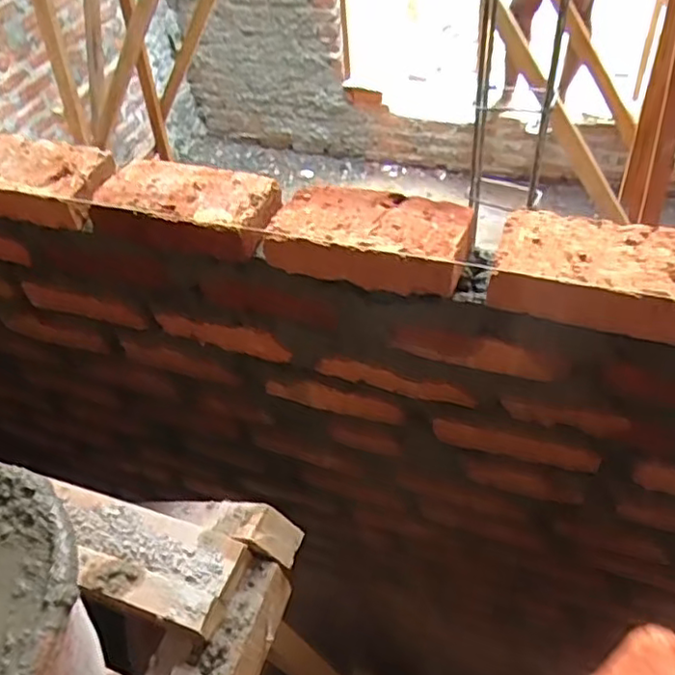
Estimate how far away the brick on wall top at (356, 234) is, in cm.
63.9
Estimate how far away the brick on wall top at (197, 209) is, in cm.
70.6
